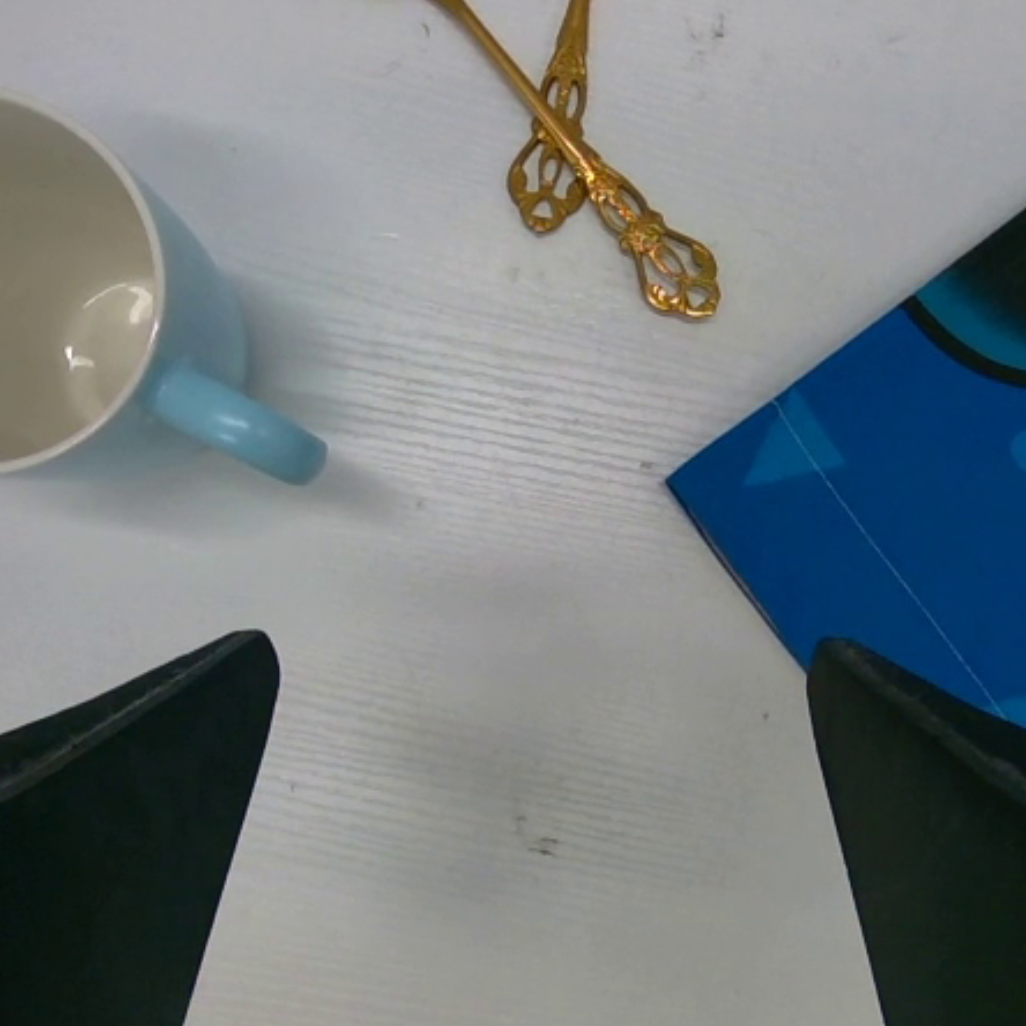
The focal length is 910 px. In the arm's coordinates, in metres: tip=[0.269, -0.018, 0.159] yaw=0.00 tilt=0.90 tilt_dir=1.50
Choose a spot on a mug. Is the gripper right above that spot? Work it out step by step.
Mug: at (38, 306)
Going straight down, the gripper lands at: (519, 609)
Gap right in the picture: about -0.142 m
Gap up in the picture: about 0.089 m
Picture right, in the arm's axes = (cos(yaw), sin(yaw)) = (cos(0.00), sin(0.00)) = (1.000, 0.000)
Picture up, in the arm's axes = (-sin(yaw), cos(yaw)) = (0.000, 1.000)
Move = gap right * picture right + gap up * picture up = -0.142 * (1.000, 0.000) + 0.089 * (0.000, 1.000) = (-0.142, 0.089) m
Target = tip + move = (0.269, -0.018) + (-0.142, 0.089) = (0.127, 0.071) m
Length of the move = sqrt((-0.142)^2 + 0.089^2) = 0.168 m
Lined up (within 0.02 m)? 0.168 >= 0.02, so no
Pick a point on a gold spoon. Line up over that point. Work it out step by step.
Gold spoon: at (673, 264)
Going straight down, the gripper lands at: (519, 609)
Gap right in the picture: about 0.049 m
Gap up in the picture: about 0.113 m
Picture right, in the arm's axes = (cos(yaw), sin(yaw)) = (cos(0.00), sin(0.00)) = (1.000, 0.000)
Picture up, in the arm's axes = (-sin(yaw), cos(yaw)) = (0.000, 1.000)
Move = gap right * picture right + gap up * picture up = 0.049 * (1.000, 0.000) + 0.113 * (0.000, 1.000) = (0.049, 0.113) m
Target = tip + move = (0.269, -0.018) + (0.049, 0.113) = (0.318, 0.095) m
Length of the move = sqrt(0.049^2 + 0.113^2) = 0.123 m
Lined up before moving (within 0.02 m)? 0.123 >= 0.02, so no
